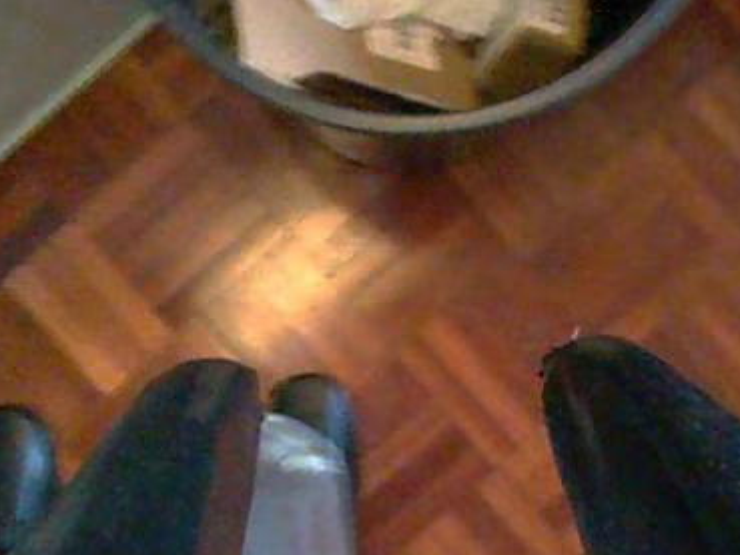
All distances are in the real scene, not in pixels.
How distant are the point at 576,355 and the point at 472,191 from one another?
54.8 cm

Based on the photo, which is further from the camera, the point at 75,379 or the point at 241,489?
the point at 75,379

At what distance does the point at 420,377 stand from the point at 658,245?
0.216m

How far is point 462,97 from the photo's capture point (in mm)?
473

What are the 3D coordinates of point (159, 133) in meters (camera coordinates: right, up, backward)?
(-0.164, 0.111, -0.637)

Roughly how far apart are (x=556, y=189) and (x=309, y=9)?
0.871 ft

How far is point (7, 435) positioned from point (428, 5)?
15.00 inches

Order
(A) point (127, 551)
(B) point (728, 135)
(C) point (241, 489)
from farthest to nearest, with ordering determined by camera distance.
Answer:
1. (B) point (728, 135)
2. (C) point (241, 489)
3. (A) point (127, 551)

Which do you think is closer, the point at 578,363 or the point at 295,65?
the point at 578,363

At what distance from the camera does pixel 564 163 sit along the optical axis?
24.83 inches

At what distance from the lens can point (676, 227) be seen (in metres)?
0.628

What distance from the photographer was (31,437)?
0.532 meters

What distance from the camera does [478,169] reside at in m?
0.634

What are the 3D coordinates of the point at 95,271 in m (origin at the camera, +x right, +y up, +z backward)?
(-0.217, 0.004, -0.641)

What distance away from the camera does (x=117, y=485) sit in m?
0.066

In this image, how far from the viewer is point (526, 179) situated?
0.633 m

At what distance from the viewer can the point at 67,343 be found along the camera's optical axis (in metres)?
0.642

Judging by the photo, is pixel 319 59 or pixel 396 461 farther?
pixel 396 461

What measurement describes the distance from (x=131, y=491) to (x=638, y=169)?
0.617 m

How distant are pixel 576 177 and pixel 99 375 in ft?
1.343

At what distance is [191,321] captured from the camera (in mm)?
640

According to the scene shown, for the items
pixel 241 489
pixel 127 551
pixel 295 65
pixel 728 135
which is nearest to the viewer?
pixel 127 551

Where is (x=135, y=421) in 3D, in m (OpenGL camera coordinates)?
(-0.022, -0.014, -0.076)
